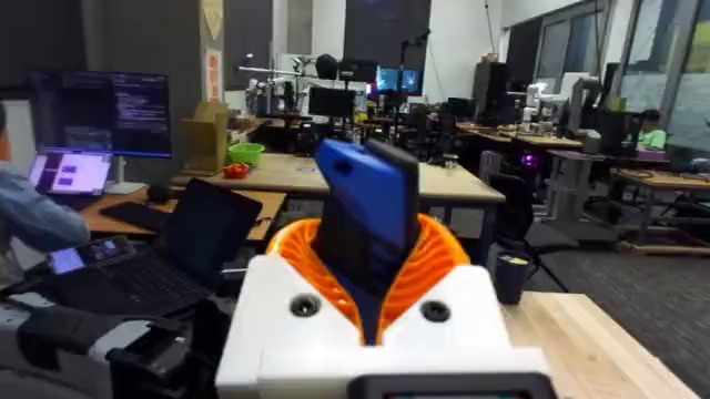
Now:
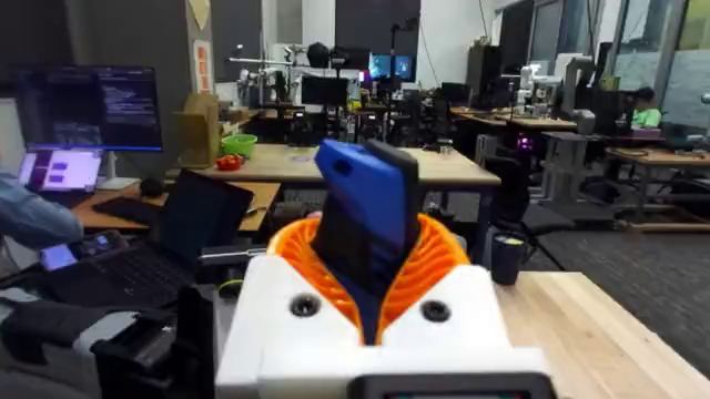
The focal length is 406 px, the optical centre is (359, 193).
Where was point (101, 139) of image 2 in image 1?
[112, 143]
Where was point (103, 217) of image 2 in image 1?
[111, 222]
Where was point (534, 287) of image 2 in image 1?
[537, 307]
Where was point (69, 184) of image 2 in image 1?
[77, 187]
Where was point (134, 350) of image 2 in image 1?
[148, 359]
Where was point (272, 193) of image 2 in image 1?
[278, 203]
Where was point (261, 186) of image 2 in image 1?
[267, 196]
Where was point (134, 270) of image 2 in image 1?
[141, 276]
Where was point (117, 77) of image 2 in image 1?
[130, 83]
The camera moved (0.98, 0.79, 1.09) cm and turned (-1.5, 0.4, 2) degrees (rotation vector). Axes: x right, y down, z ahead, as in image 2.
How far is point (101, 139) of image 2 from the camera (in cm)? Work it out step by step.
In image 1: (112, 143)
Lens distortion: small
Corrected for the turn = (112, 143) rotated by (1.5, -0.4, -2) degrees = (105, 141)
Parallax in x = 105 - 101 = 4 px, too small to triangulate
Depth by eye ≈ 166.5 cm
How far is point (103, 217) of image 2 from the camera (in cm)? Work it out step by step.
In image 1: (111, 222)
Lens distortion: small
Corrected for the turn = (111, 222) rotated by (1.5, -0.4, -2) degrees = (109, 220)
Parallax in x = 109 - 103 = 6 px, too small to triangulate
Depth by eye ≈ 139.1 cm
